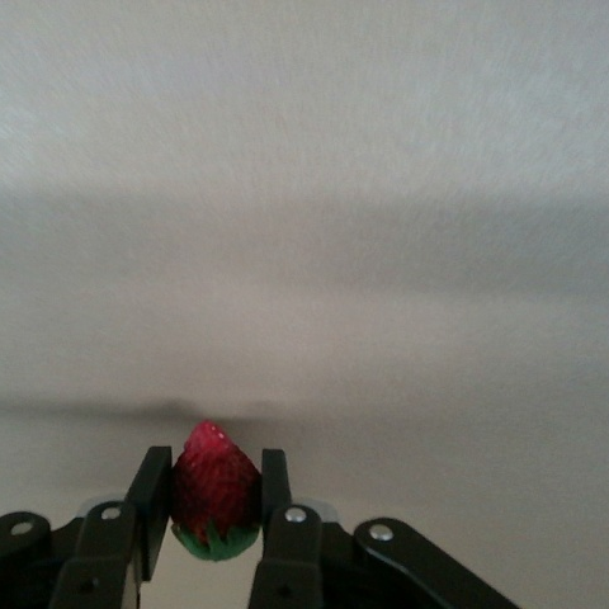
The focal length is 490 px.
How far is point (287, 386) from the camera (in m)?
0.171
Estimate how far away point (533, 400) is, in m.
0.168
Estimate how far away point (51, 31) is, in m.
0.144
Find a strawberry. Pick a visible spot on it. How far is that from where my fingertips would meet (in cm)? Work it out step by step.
Where the fingertips would meet: pixel (215, 495), depth ≈ 16.4 cm
Strawberry: pixel (215, 478), depth ≈ 14.0 cm
Ahead = object depth - fingertip depth = 14.0 - 16.4 = -2.4 cm
Right of the fingertips ≈ 0.1 cm
Down from the fingertips ≈ -1.4 cm
Total distance = sqrt(ahead^2 + right^2 + down^2) = sqrt((-2.4)^2 + 0.1^2 + (-1.4)^2) = 2.8 cm
